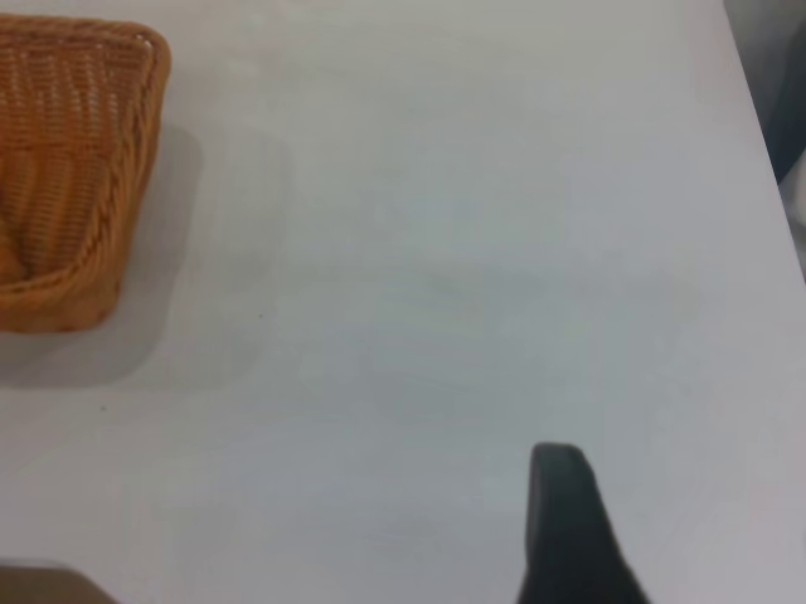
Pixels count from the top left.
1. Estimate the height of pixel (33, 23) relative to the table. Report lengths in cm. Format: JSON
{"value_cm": 8.5}
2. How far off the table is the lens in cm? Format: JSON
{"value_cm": 42.2}
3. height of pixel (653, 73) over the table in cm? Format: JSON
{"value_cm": 0.0}
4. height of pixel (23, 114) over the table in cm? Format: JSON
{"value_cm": 3.2}
